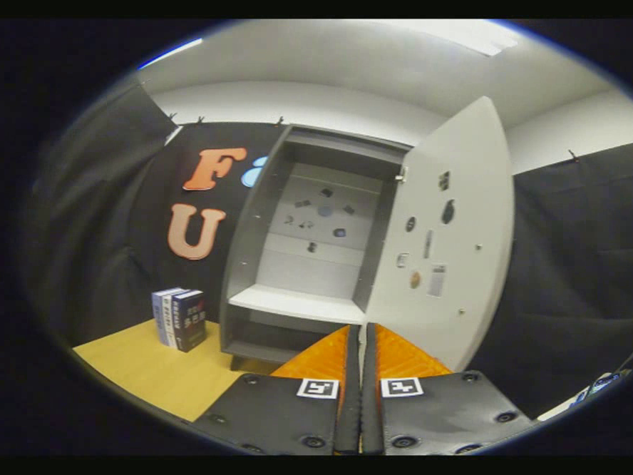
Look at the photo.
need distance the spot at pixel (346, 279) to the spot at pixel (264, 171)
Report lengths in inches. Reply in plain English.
The spot at pixel (264, 171) lies at a distance from the spot at pixel (346, 279) of about 22.4in.
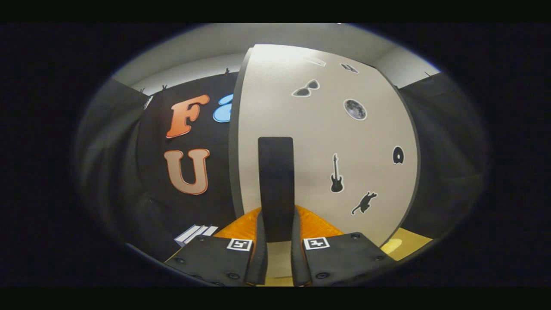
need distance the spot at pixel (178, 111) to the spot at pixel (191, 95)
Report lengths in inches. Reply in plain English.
The spot at pixel (191, 95) lies at a distance from the spot at pixel (178, 111) of about 5.7in.
